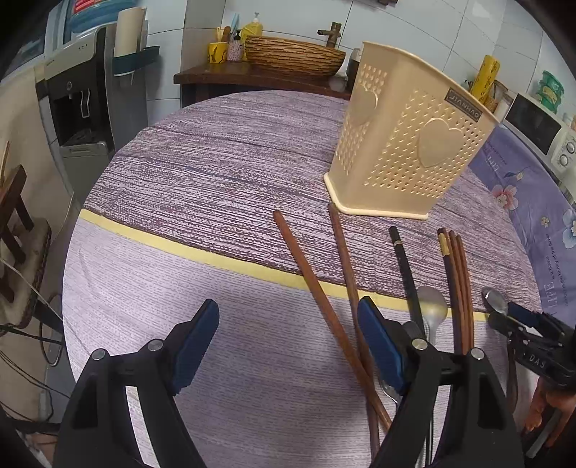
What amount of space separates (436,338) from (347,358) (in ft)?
0.29

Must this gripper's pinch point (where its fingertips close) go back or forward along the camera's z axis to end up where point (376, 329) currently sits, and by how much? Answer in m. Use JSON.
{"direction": "back", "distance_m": 0.048}

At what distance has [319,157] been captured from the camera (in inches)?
10.26

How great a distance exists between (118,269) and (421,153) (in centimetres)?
25.9

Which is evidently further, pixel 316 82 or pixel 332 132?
pixel 316 82

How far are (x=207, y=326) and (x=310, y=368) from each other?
70mm

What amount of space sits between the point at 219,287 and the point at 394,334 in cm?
10.9

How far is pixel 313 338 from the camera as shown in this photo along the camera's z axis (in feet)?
0.43

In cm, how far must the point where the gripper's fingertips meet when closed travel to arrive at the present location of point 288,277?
2.6

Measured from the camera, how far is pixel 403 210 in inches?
8.53

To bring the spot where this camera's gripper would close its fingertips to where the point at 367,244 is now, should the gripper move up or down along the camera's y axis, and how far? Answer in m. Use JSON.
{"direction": "up", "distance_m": 0.032}

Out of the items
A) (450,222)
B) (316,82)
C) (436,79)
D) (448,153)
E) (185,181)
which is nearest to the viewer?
(436,79)

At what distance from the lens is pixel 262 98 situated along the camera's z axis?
1.234ft

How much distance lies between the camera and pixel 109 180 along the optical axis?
176 millimetres

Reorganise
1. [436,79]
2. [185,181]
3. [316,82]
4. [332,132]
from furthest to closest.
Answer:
1. [316,82]
2. [332,132]
3. [185,181]
4. [436,79]

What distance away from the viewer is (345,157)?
190 mm

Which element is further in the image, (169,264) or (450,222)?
(450,222)

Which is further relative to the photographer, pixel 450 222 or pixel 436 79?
pixel 450 222

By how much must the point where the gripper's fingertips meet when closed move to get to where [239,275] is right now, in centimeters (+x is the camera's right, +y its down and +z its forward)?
(-3.4, -1.2, 1.7)

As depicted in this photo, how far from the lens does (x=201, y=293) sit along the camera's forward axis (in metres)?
0.14

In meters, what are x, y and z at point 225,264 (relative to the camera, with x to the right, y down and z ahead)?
(-0.045, 0.016, 0.151)

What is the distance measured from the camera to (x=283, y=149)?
0.840 feet

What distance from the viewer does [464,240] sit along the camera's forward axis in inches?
9.14

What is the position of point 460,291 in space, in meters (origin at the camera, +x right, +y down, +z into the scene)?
(0.171, 0.050, 0.167)

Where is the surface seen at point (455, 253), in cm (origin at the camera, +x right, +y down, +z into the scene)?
(19.6, 1.4, 20.6)

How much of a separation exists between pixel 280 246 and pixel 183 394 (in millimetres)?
126

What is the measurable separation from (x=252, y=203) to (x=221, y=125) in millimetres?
171
